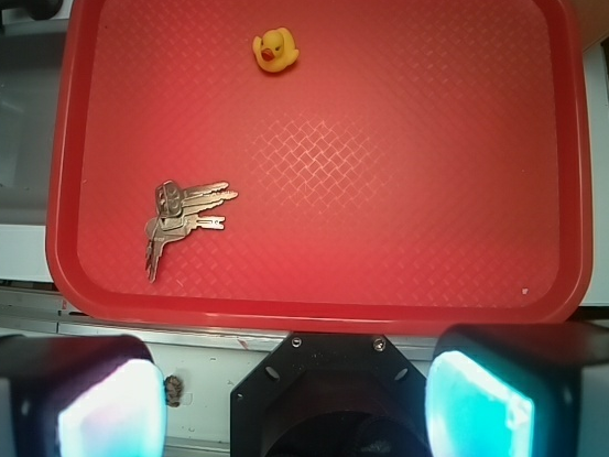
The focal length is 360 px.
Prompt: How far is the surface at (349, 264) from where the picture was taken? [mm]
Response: I'd say 293 millimeters.

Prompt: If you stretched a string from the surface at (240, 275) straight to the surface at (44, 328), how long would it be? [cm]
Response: I'd say 17.5 centimeters.

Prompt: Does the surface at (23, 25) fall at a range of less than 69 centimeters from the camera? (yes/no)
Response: yes

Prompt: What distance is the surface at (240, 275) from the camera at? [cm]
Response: Somewhere near 28.9 centimeters.

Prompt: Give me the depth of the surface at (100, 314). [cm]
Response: Estimated at 26.8 centimeters.

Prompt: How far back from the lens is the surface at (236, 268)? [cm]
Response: Depth: 28.9 centimeters.

